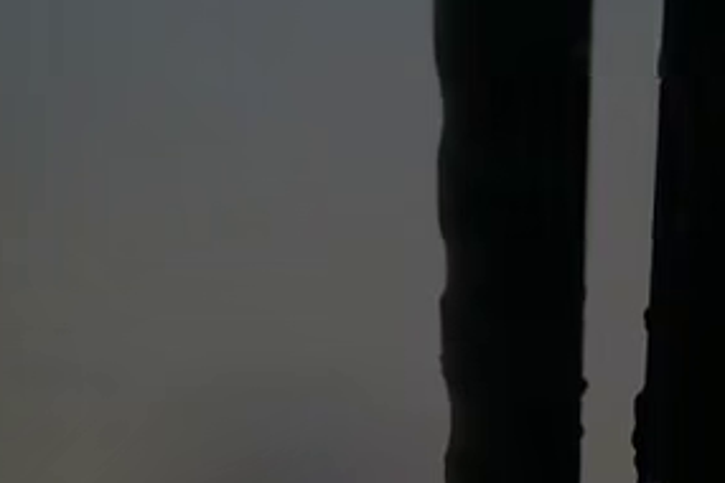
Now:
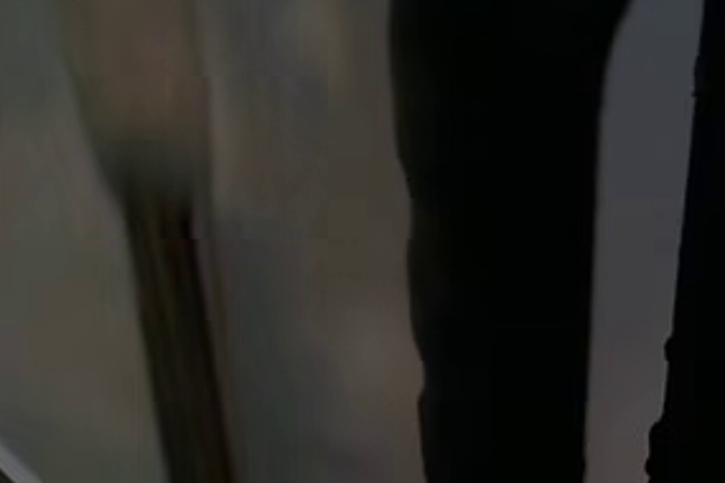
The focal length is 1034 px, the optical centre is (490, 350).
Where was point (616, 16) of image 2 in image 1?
on the gripper
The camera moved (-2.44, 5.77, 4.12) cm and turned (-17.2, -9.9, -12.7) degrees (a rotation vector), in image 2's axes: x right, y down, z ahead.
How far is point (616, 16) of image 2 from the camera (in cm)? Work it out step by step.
Match in image 1: it moves with the camera, so can't triangulate
Estimated depth ~ 6.0 cm
